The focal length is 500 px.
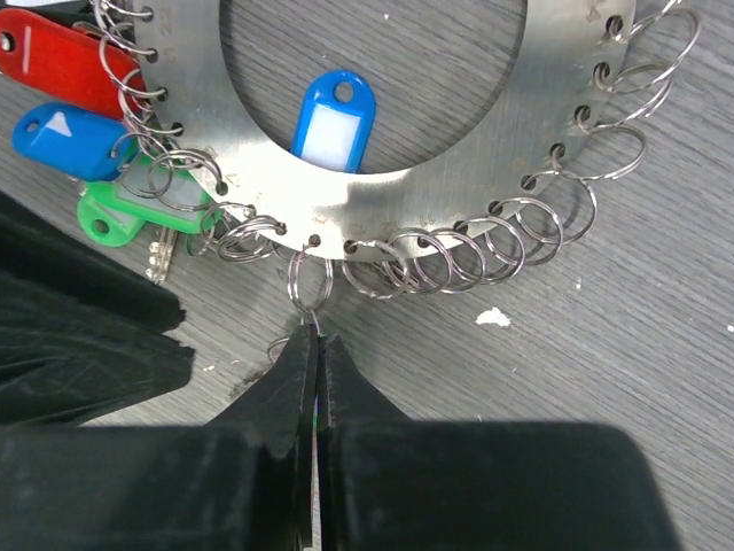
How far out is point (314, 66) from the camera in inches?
5.89

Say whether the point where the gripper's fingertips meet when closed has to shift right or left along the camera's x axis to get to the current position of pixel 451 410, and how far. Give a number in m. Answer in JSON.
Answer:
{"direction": "right", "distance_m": 0.044}

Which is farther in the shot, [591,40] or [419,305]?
[419,305]

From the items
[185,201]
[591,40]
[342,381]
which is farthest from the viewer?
[185,201]

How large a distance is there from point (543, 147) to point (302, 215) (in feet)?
0.238

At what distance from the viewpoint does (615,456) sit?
0.035 m

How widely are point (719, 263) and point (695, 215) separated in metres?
0.016

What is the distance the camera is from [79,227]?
0.176 m

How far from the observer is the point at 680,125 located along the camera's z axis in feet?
0.464

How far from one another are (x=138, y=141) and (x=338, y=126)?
0.207 ft

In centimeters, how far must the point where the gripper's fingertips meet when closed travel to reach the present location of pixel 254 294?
3.8

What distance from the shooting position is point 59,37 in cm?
14.2

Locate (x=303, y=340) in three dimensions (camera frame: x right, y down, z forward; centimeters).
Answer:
(-1.7, 1.7, 13.2)

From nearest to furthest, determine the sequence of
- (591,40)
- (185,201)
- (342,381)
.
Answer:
1. (342,381)
2. (591,40)
3. (185,201)

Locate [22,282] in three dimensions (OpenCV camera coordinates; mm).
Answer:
(-71, 2, 96)

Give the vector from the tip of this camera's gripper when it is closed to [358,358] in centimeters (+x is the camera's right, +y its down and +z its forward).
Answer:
(1.2, 0.9, 2.6)

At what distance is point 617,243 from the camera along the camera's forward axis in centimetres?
15.2

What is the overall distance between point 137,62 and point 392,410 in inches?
5.15

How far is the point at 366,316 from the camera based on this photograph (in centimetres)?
17.0

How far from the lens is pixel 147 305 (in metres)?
0.133

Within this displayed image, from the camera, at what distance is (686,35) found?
13.6cm

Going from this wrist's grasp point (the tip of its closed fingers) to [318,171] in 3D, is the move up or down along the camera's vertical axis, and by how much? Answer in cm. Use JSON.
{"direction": "up", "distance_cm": 5.2}

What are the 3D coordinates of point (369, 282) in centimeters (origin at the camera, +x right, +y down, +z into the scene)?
(0.1, 0.3, 16.5)

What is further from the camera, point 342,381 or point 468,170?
point 468,170

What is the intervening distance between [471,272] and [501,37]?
0.222 ft

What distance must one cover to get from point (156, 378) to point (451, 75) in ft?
0.388

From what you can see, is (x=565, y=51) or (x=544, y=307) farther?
(x=544, y=307)
